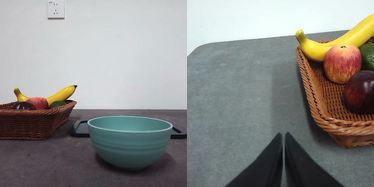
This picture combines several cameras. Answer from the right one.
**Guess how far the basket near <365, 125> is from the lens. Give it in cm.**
21 cm.

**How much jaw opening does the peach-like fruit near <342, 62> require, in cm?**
7 cm.

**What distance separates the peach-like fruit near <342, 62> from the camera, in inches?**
13 in.

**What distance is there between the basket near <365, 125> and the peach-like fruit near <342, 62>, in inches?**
6 in.

